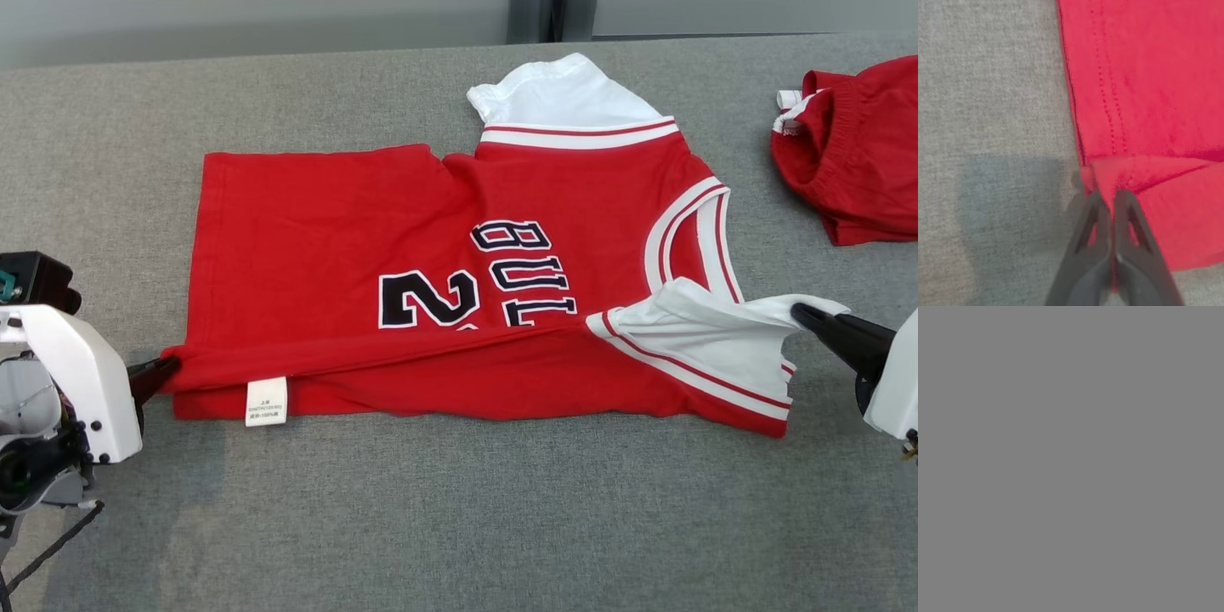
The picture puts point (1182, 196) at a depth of twelve centimetres.
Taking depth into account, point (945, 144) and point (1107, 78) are six centimetres apart.
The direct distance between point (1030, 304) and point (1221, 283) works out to eight centimetres.
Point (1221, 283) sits fourteen centimetres from the camera.
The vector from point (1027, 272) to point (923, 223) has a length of four centimetres.
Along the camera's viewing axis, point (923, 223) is twelve centimetres out.
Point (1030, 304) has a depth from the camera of thirteen centimetres.
